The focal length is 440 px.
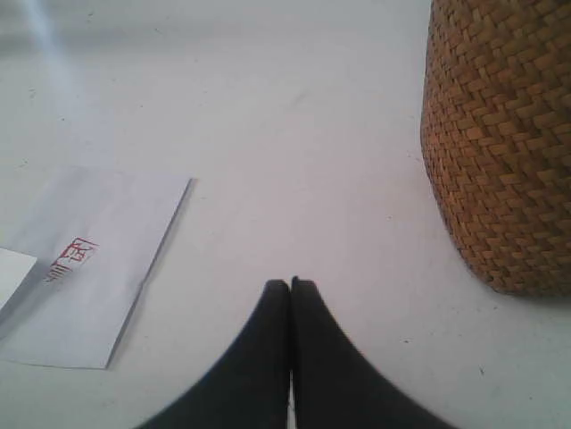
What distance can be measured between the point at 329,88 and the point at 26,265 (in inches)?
11.85

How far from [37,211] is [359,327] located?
0.776 feet

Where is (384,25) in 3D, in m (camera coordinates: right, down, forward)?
(0.124, -0.208, 0.545)

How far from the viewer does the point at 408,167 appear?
13.80 inches

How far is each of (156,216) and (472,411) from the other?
0.739ft

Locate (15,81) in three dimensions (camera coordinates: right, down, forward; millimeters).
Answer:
(-269, -113, 446)

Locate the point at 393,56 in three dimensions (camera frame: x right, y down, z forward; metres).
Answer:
(0.120, -0.152, 0.486)

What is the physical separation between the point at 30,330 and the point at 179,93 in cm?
25.2

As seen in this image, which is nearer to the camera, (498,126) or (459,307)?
(498,126)

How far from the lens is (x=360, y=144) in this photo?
0.372m

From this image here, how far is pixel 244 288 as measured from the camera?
0.888 feet

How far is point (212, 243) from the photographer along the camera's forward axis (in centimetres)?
29.5

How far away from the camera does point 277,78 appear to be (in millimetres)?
450

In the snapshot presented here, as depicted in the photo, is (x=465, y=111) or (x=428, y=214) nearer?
(x=465, y=111)

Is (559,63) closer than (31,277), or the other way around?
(559,63)

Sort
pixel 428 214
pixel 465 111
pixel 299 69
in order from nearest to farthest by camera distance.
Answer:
1. pixel 465 111
2. pixel 428 214
3. pixel 299 69

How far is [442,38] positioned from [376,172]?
13.3cm

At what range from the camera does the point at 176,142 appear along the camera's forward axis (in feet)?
1.221

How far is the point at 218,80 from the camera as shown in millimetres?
445

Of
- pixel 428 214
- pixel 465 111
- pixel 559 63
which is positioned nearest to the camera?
pixel 559 63

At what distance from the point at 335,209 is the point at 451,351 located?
11.9 cm

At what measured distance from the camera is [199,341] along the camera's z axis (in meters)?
0.247

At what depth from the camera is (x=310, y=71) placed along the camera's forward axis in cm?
46.2
